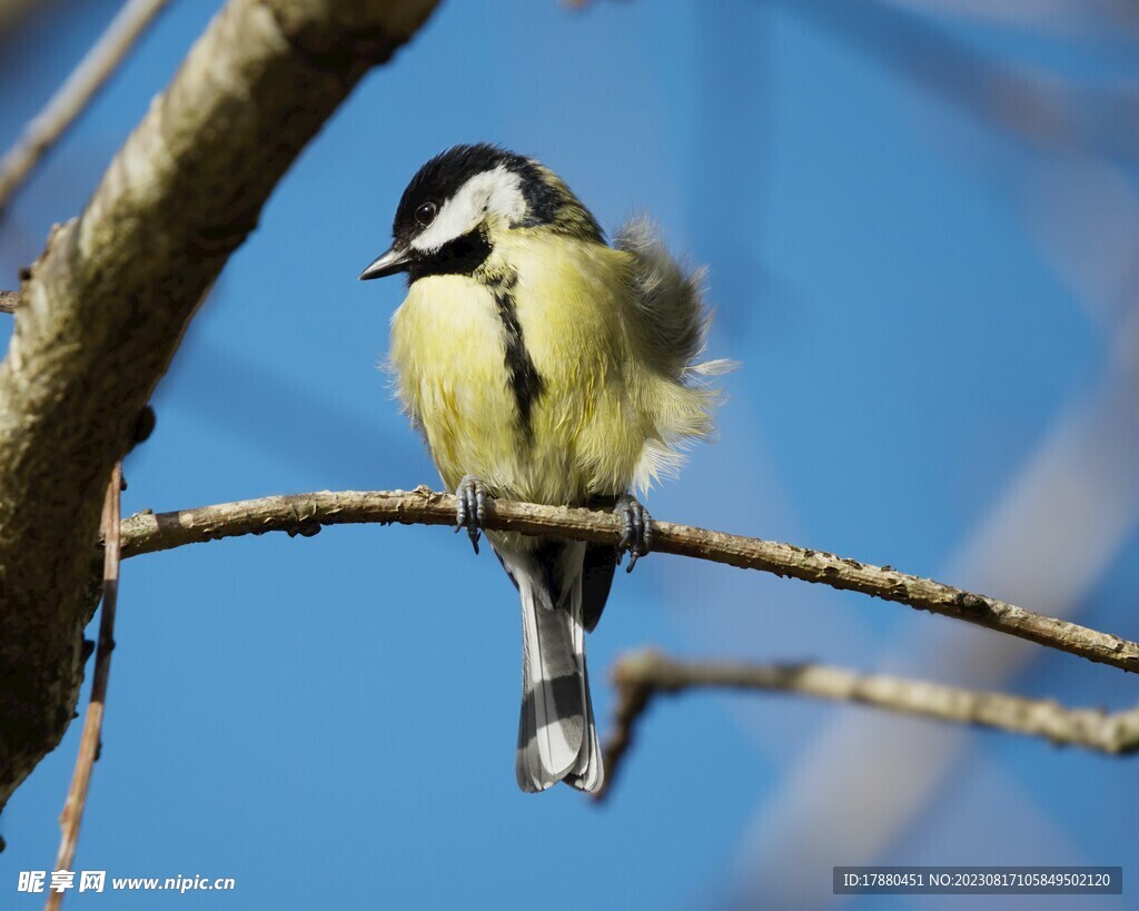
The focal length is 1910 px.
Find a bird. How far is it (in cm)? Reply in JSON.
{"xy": [547, 397], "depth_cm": 36.4}
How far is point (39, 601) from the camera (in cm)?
25.3
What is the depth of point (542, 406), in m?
0.365
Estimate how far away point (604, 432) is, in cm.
36.8
